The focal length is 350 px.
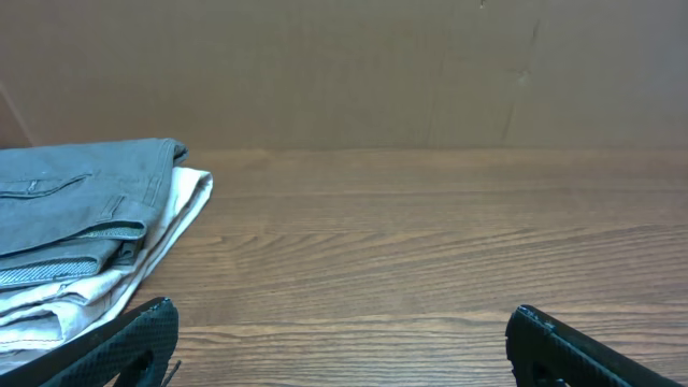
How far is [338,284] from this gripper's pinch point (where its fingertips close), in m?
0.245

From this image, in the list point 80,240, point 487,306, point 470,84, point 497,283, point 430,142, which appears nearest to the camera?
point 80,240

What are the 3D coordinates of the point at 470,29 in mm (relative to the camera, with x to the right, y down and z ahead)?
(188, -250, 525)

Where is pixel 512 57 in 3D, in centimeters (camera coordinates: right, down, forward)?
(26.6, -21.9, 55.5)

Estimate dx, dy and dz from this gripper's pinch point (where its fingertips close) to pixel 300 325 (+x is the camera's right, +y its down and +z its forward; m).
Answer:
(-0.037, 0.076, 0.197)

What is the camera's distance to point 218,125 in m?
0.572

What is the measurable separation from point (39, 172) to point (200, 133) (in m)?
0.245

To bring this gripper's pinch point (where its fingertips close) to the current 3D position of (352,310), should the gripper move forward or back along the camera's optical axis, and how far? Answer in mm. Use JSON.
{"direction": "forward", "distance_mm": 213}

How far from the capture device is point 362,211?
44.5cm

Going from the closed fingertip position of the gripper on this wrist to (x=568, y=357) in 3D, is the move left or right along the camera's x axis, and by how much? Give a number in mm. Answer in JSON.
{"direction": "right", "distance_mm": 47}

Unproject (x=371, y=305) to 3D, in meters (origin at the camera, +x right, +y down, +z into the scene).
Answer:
(0.023, 0.099, 0.312)

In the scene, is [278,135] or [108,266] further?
[278,135]

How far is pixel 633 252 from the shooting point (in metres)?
0.390

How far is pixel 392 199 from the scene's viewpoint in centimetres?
47.4

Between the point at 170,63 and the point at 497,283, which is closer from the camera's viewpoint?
the point at 497,283

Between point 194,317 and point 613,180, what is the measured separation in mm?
615

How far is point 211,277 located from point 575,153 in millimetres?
643

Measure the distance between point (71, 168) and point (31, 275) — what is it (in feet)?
0.482

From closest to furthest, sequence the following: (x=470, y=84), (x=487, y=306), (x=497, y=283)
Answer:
(x=487, y=306) → (x=497, y=283) → (x=470, y=84)

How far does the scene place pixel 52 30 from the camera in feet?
1.557

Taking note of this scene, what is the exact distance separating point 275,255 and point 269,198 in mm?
116

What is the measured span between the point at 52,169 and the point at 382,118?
0.447 metres

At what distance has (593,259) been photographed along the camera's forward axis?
37.7 cm

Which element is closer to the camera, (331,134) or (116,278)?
(116,278)

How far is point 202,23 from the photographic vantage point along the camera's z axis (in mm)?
486

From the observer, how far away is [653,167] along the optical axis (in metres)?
0.590

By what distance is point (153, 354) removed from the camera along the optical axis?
84 millimetres
